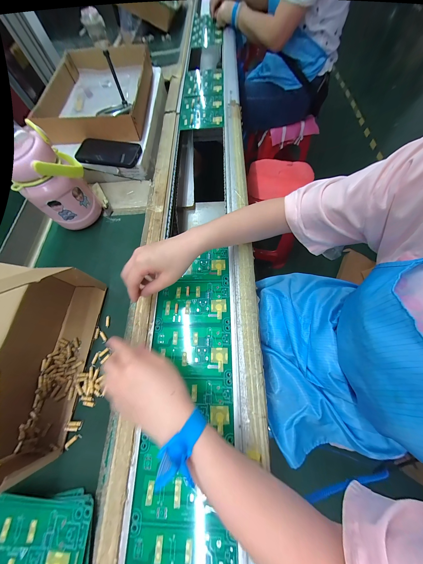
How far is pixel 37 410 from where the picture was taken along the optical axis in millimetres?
277

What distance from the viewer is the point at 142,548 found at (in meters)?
0.228

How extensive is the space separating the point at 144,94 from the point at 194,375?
732 millimetres

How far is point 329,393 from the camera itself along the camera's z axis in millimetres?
362

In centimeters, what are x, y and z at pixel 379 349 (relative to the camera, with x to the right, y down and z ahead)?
(19.4, 7.8, 21.1)

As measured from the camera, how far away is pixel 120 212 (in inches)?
16.63

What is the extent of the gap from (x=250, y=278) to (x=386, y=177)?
0.719 feet

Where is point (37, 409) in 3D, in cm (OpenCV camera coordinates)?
(-26.5, 19.4, 27.7)

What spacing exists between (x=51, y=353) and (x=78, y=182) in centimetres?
31.9

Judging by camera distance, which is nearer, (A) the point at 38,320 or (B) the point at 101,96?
(A) the point at 38,320

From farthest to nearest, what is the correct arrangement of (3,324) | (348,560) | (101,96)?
(101,96) → (3,324) → (348,560)

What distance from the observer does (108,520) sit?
0.230m

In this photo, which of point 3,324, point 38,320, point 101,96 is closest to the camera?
point 3,324

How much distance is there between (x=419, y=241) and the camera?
20.2 centimetres

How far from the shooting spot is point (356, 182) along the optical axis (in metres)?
0.240

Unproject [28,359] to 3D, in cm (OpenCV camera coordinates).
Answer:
(-28.5, 12.0, 28.4)

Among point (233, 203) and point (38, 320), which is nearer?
point (38, 320)

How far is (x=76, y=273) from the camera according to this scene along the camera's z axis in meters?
0.288

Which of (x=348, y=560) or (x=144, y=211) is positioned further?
(x=144, y=211)

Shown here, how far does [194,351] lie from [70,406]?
0.203 meters

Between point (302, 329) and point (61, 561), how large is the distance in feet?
1.632

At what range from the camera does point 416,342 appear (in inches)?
6.90

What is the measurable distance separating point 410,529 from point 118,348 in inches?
13.84
